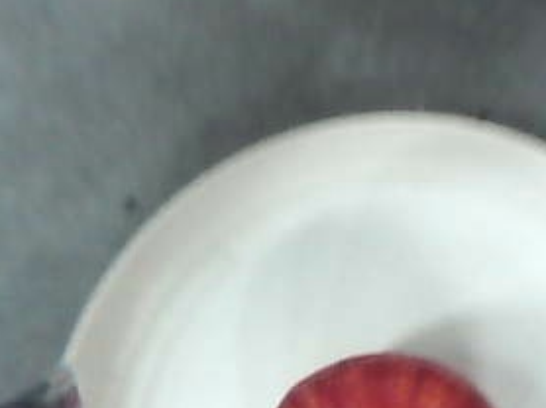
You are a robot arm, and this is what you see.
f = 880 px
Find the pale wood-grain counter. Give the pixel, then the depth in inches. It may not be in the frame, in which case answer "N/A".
N/A

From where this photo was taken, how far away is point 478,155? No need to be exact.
~10 inches

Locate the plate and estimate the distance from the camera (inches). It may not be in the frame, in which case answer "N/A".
401,269, 11 inches

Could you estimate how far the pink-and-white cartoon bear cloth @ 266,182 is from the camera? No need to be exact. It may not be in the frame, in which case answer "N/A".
N/A

